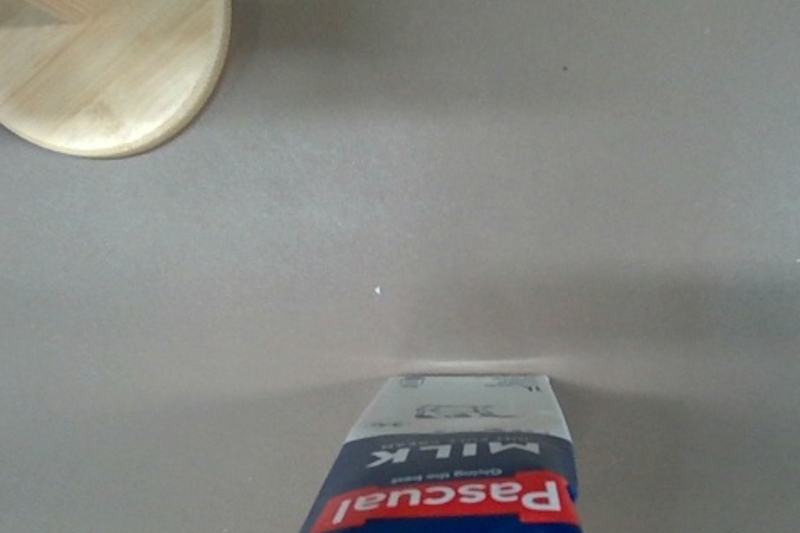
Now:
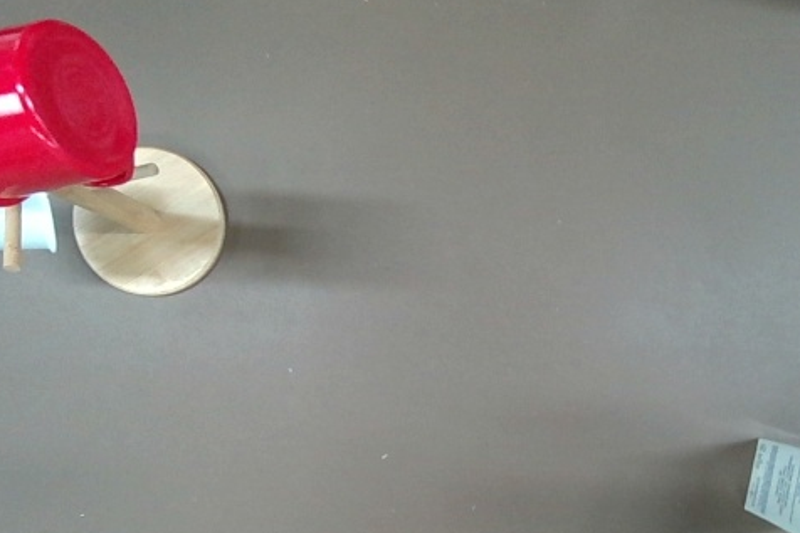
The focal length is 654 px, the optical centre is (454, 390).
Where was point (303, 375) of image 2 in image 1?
[402, 299]
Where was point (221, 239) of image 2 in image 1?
[222, 26]
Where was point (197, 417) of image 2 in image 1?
[214, 386]
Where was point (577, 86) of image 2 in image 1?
out of view
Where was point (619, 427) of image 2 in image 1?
out of view
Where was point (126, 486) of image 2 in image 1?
[108, 509]
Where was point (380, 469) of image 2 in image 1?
hidden
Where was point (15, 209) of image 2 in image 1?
out of view
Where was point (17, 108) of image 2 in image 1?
out of view
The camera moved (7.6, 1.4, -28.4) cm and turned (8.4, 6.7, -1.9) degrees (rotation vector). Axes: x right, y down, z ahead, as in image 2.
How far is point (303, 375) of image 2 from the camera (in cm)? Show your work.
Same point in image 1: (402, 299)
Lens distortion: small
With the camera's turn undone = (402, 299) rotated by (-8.4, -6.7, 1.9) degrees = (326, 392)
Parallax in x = 326 − 303 = 23 px
Pixels from centre = 326 − 454 = -128 px
Depth = (focal length × move right − pixels from centre × move ahead) / parallax = (654 × 7.6 − (-128) × (-28.4)) / 23 = (4970.4 − 3635.2) / 23 = 1335.2 / 23 = 58.1 cm
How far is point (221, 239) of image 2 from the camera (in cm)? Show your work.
Same point in image 1: (222, 26)
Lens distortion: small
With the camera's turn undone = (222, 26) rotated by (-8.4, -6.7, 1.9) degrees = (162, 121)
Parallax in y = 121 − 239 = -118 px
Pixels from centre = 121 − 390 = -269 px
Depth = (focal length × move down − pixels from centre × move ahead) / parallax = (654 × 1.4 − (-269) × (-28.4)) / (-118) = (915.6 − 7639.6) / (-118) = -6724 / (-118) = 57.0 cm
